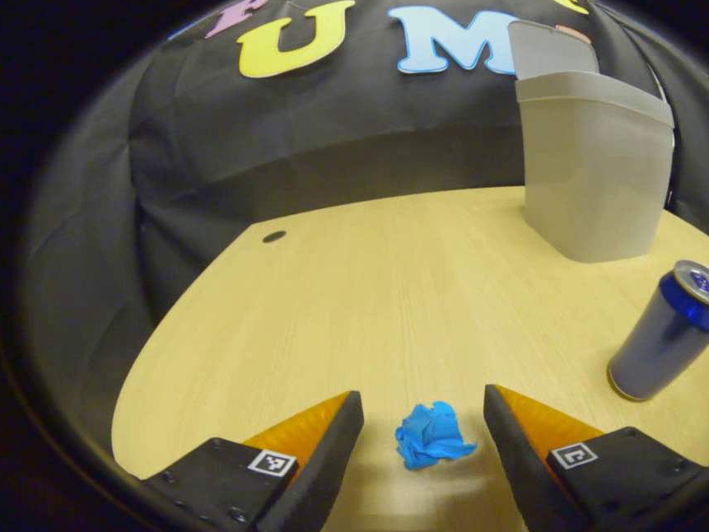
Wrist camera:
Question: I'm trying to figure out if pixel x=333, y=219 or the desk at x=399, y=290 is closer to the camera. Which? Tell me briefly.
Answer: Going with the desk at x=399, y=290.

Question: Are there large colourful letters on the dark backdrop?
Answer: Yes, large colourful letters are on the dark backdrop.

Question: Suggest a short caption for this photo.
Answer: A gripper reaches toward a crumpled blue scrap on a wooden tabletop.

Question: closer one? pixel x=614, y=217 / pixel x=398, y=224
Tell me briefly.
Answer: Pixel x=614, y=217 is the nearer one.

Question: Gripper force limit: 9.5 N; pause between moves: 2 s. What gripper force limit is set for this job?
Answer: 9.5 N

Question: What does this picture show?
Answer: A gripper with two orange-and-black fingers is over a light wooden table holding a crumpled blue piece of material, a blue and silver can and a grey bin, with a black backdrop behind.

